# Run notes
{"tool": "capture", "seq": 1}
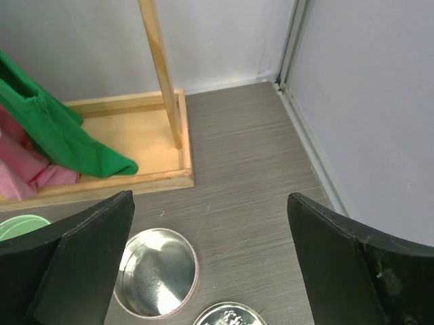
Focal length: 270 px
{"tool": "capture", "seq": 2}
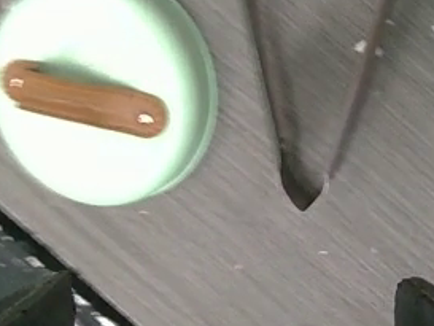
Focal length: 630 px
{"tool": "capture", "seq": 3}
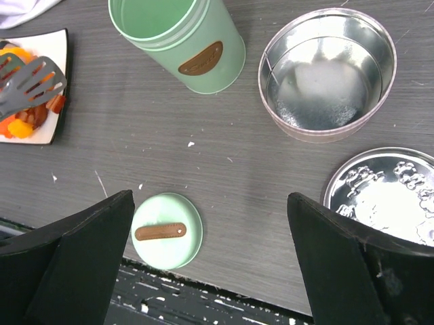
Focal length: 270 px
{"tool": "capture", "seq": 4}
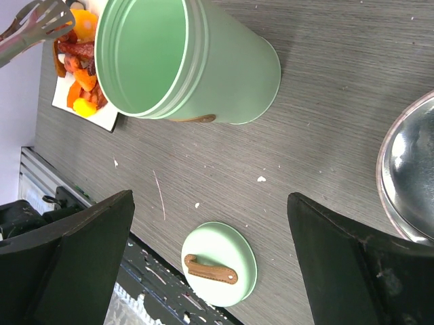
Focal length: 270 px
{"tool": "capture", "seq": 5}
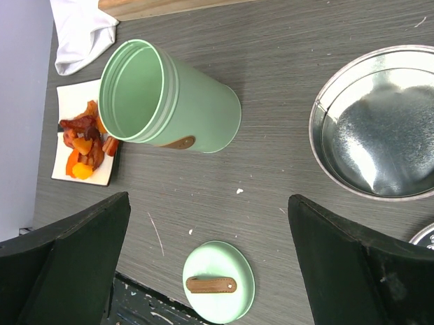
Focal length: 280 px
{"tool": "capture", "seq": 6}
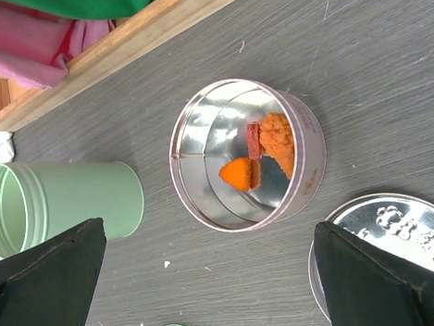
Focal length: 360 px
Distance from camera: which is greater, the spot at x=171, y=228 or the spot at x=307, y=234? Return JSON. {"value": "spot at x=171, y=228"}
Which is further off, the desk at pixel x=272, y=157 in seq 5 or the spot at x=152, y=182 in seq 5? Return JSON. {"value": "spot at x=152, y=182 in seq 5"}
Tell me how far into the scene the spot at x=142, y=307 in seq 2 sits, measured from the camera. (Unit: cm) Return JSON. {"value_cm": 33.7}
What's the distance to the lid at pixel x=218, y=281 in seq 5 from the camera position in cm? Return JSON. {"value_cm": 35.7}
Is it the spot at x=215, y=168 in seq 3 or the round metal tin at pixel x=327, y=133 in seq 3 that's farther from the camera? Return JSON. {"value": "spot at x=215, y=168 in seq 3"}
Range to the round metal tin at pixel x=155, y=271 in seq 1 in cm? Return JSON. {"value_cm": 47.3}
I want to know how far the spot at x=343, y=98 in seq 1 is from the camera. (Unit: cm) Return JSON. {"value_cm": 49.0}
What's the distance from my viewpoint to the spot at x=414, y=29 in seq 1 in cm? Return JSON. {"value_cm": 32.9}
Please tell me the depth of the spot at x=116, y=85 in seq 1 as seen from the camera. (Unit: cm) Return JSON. {"value_cm": 64.0}
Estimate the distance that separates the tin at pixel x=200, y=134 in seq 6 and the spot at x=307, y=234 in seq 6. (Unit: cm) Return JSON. {"value_cm": 14.6}
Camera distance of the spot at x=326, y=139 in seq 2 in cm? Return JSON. {"value_cm": 28.1}
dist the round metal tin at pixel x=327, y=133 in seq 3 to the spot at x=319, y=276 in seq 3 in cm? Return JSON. {"value_cm": 20.1}
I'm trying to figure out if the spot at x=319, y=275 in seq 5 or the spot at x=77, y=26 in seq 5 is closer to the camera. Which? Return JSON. {"value": "spot at x=319, y=275 in seq 5"}
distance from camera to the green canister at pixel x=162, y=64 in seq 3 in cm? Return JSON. {"value_cm": 30.5}
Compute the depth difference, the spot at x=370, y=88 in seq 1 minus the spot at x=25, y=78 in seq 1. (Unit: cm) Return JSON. {"value_cm": 12.3}
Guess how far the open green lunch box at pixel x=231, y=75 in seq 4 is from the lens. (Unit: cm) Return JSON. {"value_cm": 20.8}
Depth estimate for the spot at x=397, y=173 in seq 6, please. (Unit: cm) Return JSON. {"value_cm": 30.1}
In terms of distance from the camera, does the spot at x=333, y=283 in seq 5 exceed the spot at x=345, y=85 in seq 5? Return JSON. {"value": false}
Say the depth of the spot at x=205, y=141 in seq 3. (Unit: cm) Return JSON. {"value_cm": 38.7}
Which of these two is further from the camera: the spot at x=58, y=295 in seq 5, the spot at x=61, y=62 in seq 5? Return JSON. {"value": "spot at x=61, y=62 in seq 5"}
